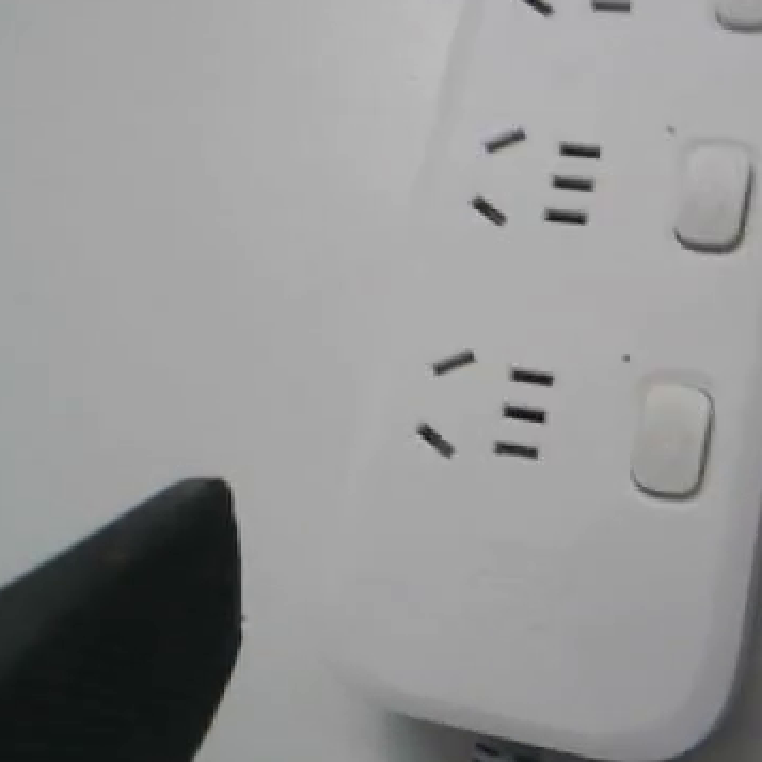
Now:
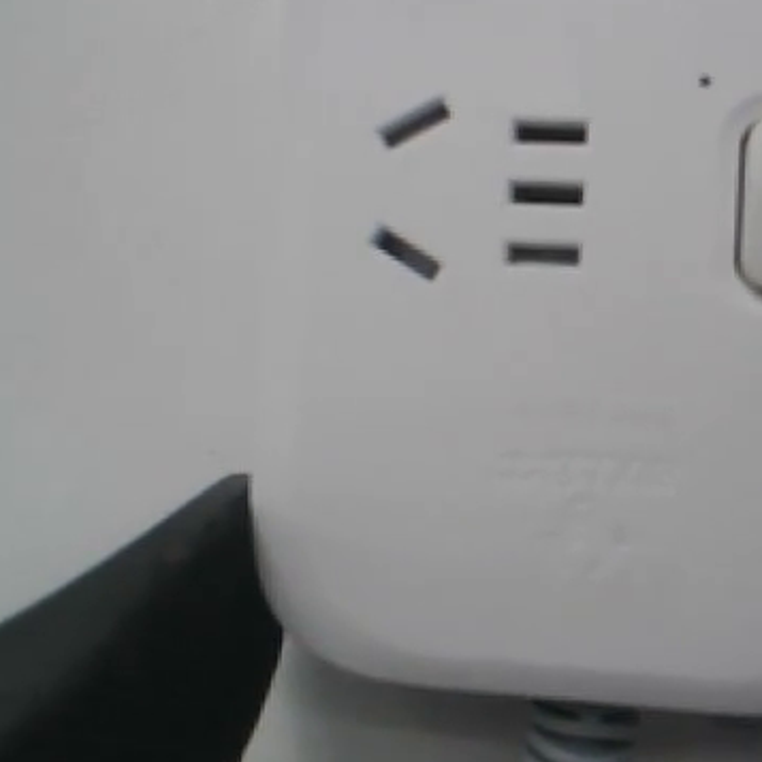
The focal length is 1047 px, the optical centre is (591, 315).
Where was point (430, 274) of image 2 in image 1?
[447, 454]
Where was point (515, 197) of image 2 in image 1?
[505, 414]
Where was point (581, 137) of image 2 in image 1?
[549, 382]
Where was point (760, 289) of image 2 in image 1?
[640, 486]
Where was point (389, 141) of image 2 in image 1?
[436, 371]
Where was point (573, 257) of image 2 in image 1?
[533, 454]
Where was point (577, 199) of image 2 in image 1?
[541, 419]
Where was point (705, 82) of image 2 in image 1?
[626, 359]
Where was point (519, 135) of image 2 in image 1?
[513, 377]
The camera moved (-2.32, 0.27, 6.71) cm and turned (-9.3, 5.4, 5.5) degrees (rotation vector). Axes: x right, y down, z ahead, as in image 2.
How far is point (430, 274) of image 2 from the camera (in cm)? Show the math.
In image 1: (447, 454)
Lens distortion: small
Corrected for the turn = (447, 454) rotated by (9.3, -5.4, -5.5) degrees = (353, 302)
Parallax in x = 353 − 430 = -77 px
Pixels from centre = 353 − 591 = -238 px
Depth = (focal length × move right − pixels from centre × move ahead) / parallax = (1047 × (-2.32) − (-238) × 6.71) / (-77) = (-2429.04 − (-1596.98)) / (-77) = -832.06 / (-77) = 10.8 cm
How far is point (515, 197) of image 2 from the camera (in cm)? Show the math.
In image 1: (505, 414)
Lens distortion: small
Corrected for the turn = (505, 414) rotated by (9.3, -5.4, -5.5) degrees = (407, 257)
Parallax in x = 407 − 515 = -108 px
Pixels from centre = 407 − 591 = -184 px
Depth = (focal length × move right − pixels from centre × move ahead) / parallax = (1047 × (-2.32) − (-184) × 6.71) / (-108) = (-2429.04 − (-1234.64)) / (-108) = -1194.4 / (-108) = 11.1 cm
